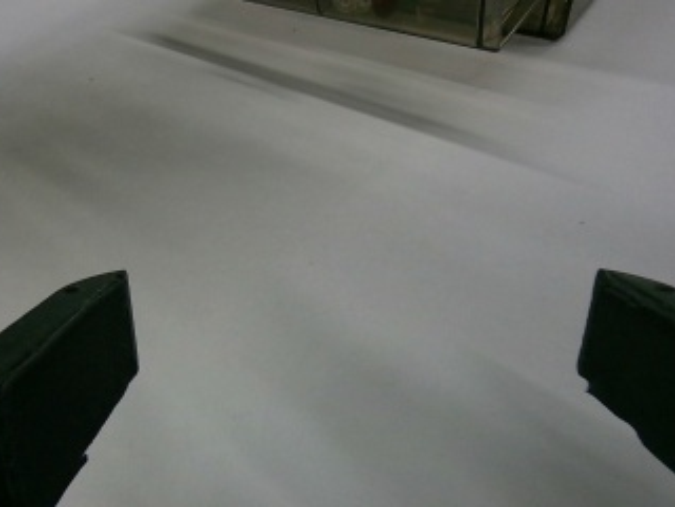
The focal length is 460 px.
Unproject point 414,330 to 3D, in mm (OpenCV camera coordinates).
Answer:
(22, 22, 135)

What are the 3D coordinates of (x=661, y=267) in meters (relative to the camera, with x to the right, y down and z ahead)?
(0.093, 0.004, 0.136)

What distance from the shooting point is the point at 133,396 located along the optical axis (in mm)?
134

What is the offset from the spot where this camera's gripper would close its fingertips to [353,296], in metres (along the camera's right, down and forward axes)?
(0.002, 0.007, 0.033)

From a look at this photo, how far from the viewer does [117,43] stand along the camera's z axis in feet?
0.94

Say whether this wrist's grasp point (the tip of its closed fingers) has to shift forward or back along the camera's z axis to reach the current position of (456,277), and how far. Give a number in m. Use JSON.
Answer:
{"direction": "forward", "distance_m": 0.031}

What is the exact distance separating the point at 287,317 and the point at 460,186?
0.08 meters

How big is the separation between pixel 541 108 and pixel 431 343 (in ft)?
0.37

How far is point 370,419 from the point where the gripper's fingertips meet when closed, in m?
0.04

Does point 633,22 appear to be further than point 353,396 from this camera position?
Yes

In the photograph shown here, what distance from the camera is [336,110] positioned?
206mm

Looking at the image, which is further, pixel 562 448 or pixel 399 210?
pixel 399 210

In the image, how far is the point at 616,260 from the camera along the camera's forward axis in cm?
14.0

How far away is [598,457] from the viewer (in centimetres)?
10.9

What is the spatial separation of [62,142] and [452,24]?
0.20 metres

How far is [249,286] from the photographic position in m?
0.15

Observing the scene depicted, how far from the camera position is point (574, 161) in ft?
0.55

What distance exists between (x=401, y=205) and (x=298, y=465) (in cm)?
9.3

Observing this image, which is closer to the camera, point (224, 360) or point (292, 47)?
point (224, 360)

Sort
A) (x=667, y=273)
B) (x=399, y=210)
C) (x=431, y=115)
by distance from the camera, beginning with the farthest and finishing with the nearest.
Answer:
(x=431, y=115) > (x=399, y=210) > (x=667, y=273)

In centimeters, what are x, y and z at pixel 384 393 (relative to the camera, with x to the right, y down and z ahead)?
(1.3, 3.8, 12.5)

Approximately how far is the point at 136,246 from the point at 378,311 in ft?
0.32

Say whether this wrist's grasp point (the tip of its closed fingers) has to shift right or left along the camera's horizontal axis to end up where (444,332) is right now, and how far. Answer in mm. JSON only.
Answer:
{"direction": "right", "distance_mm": 28}

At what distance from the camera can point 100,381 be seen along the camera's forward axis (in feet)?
0.24

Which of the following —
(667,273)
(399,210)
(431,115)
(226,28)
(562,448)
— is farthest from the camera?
(226,28)

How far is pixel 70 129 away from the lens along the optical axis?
0.761 ft

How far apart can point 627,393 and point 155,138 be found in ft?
0.69
